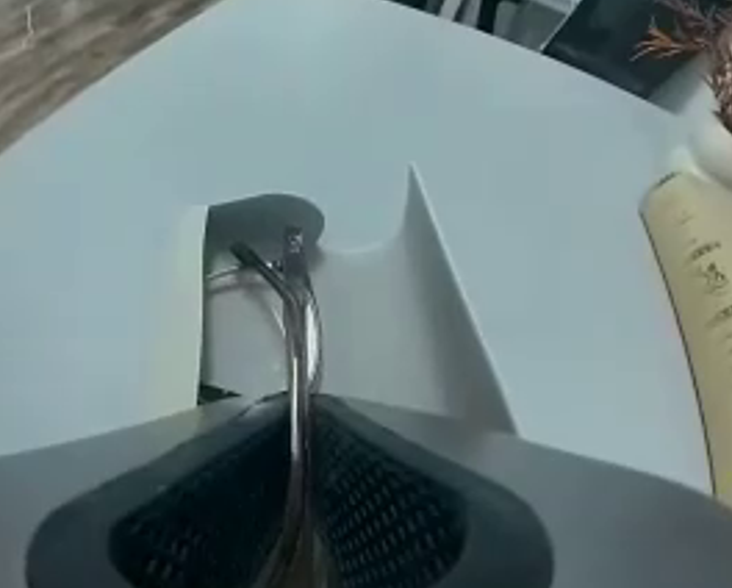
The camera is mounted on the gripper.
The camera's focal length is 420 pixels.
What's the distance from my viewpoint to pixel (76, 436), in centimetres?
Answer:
10.7 cm
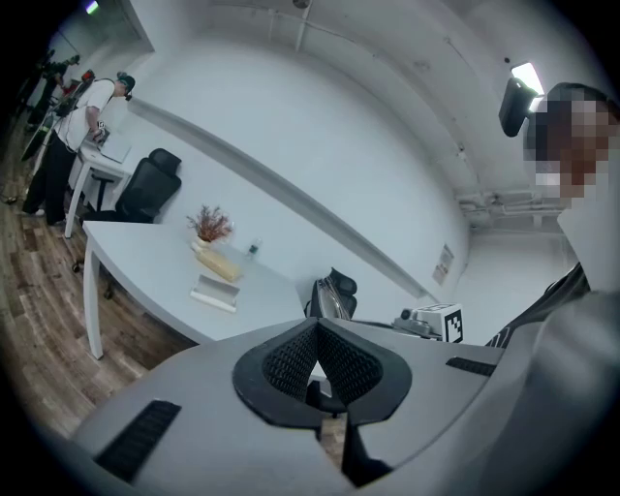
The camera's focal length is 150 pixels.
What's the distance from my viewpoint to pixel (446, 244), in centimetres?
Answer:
171.1 cm
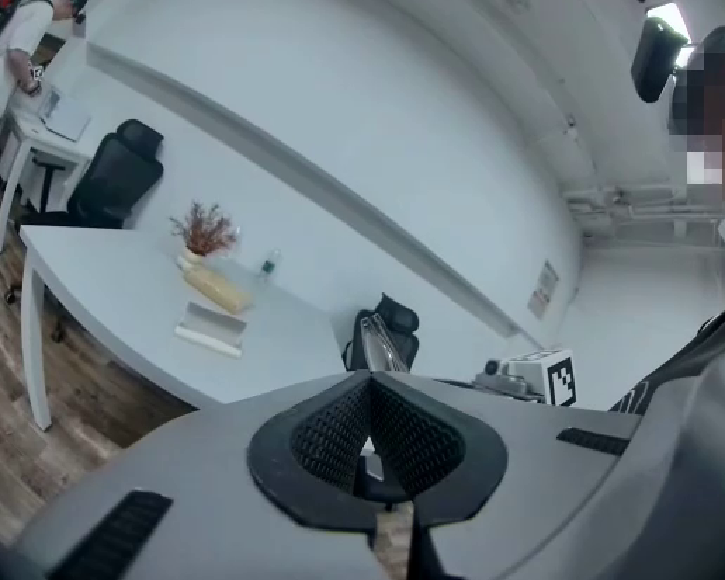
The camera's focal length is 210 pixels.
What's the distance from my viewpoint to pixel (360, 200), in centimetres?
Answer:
117.6 cm
